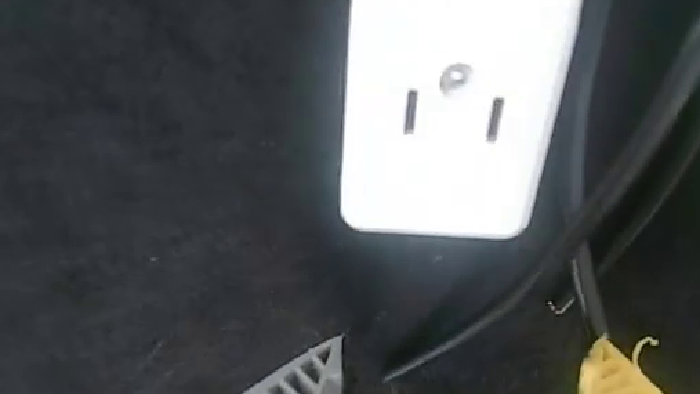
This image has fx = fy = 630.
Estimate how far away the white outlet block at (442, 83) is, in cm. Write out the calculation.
Physical size ≈ 2.7 cm
Endpoints: (346, 77), (561, 91)
Apparent size = sqrt((561 - 346)^2 + (91 - 77)^2) = 215 px
Distance = focal length * physical size / apparent size = 630 * 2.7 / 215 = 7.9 cm
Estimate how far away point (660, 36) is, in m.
0.098
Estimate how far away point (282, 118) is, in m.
0.099
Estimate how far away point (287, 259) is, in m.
0.112
